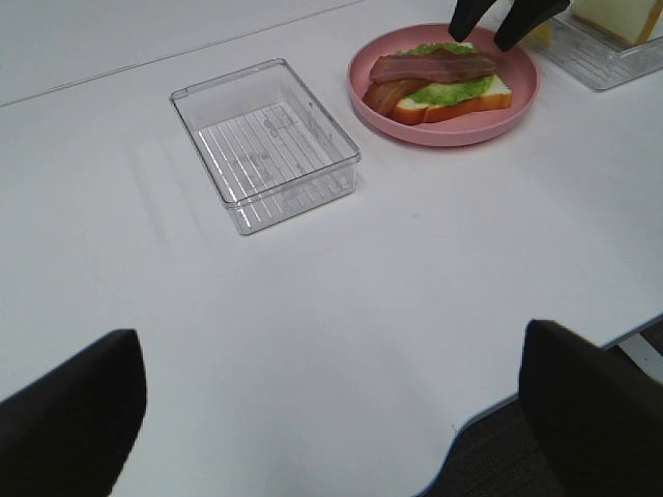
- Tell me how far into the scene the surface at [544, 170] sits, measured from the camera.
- about 50.5 cm
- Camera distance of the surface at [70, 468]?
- about 8.9 cm
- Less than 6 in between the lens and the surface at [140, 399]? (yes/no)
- yes
